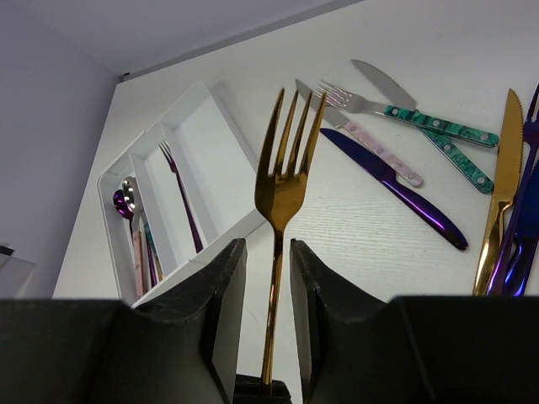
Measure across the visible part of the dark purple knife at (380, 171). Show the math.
True size ≈ 19.6 cm
Endpoints: (331, 129), (467, 245)
Size in pixels = sqrt((467 - 331)^2 + (245 - 129)^2) = 179 px
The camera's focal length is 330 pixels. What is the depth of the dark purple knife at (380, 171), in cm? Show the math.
Distance from the camera = focal length * true size / size in pixels = 330 * 19.6 / 179 = 36.1 cm
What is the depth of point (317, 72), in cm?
45.1
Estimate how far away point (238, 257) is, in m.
0.119
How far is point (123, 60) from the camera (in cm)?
72.3
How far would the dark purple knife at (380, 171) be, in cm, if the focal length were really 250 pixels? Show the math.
Distance from the camera = focal length * true size / size in pixels = 250 * 19.6 / 179 = 27.4 cm
